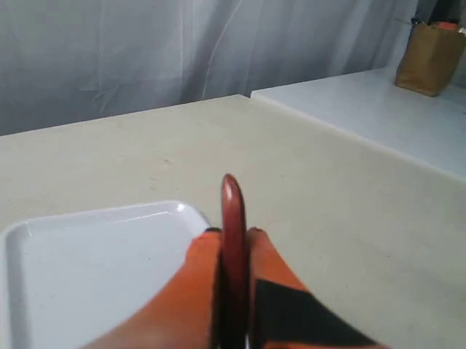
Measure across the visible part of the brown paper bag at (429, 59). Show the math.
Physical size ~ 18.4 cm
Opposite edges: (406, 50), (454, 70)
Apparent size = sqrt((454 - 406)**2 + (70 - 50)**2) = 52 px
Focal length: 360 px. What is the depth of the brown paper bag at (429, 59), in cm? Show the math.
Distance = focal length * physical size / apparent size = 360 * 18.4 / 52 = 127.4 cm
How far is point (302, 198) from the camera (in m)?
0.512
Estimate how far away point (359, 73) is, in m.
1.482
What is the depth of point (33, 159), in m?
0.464
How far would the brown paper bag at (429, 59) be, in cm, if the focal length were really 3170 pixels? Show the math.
Distance = focal length * physical size / apparent size = 3170 * 18.4 / 52 = 1121.7 cm
